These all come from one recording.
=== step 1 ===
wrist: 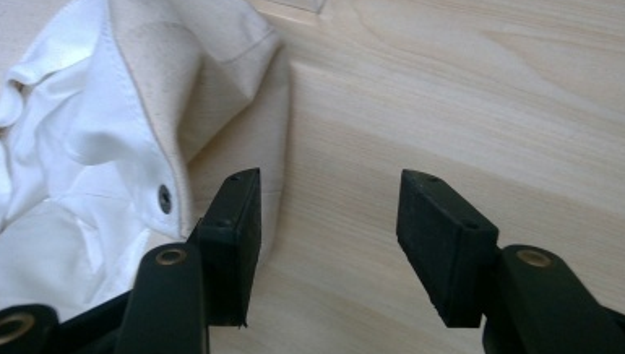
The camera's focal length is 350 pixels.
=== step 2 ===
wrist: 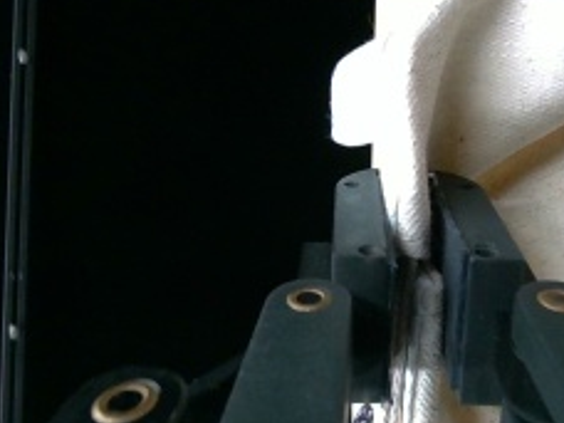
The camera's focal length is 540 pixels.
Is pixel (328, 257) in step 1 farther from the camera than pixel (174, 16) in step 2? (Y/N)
N
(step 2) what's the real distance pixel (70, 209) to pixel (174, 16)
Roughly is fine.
about 483 millimetres
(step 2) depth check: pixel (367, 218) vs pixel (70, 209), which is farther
pixel (70, 209)
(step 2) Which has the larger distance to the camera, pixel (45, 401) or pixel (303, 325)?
pixel (45, 401)
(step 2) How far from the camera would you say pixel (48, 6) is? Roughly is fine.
about 1142 millimetres
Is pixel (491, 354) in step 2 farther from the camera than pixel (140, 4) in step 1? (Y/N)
N
